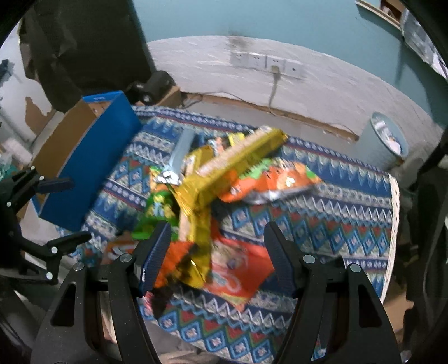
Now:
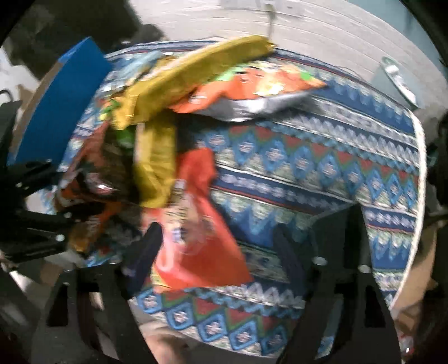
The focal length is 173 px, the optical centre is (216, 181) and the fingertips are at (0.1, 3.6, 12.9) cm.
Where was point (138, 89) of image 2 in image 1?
[198, 183]
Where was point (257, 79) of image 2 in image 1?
[277, 176]
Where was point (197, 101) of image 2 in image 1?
[236, 193]
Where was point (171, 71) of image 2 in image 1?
[221, 170]
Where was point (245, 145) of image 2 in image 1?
[262, 220]
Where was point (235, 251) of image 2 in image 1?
[255, 293]
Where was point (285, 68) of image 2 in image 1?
[296, 166]
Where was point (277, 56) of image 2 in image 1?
[289, 144]
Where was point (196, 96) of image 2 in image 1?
[236, 188]
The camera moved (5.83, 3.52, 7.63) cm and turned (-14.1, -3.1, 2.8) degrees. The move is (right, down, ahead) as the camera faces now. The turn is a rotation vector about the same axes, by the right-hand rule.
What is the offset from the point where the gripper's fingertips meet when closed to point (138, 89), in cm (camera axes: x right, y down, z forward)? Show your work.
Same point in image 1: (198, 183)
Lens distortion: too large to triangulate
Estimated depth ≈ 13.0 cm
Right of the camera ≈ -7.2 cm
Down from the camera ≈ -8.3 cm
Offset = (right, down, depth) − fingertips = (-7.2, -8.3, 13.0) − (0.1, 3.6, 12.9) = (-7.3, -11.9, 0.1) cm
If I closed now, would that point be between the fingertips? no
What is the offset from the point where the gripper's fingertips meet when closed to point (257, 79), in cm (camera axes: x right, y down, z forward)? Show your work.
Same point in image 1: (277, 176)
Lens distortion: too large to triangulate
Estimated depth ≈ 15.6 cm
Right of the camera ≈ 4.3 cm
Down from the camera ≈ -10.7 cm
Offset = (right, down, depth) − fingertips = (4.3, -10.7, 15.6) − (0.1, 3.6, 12.9) = (4.2, -14.3, 2.7) cm
If I closed now, would that point be between the fingertips? no
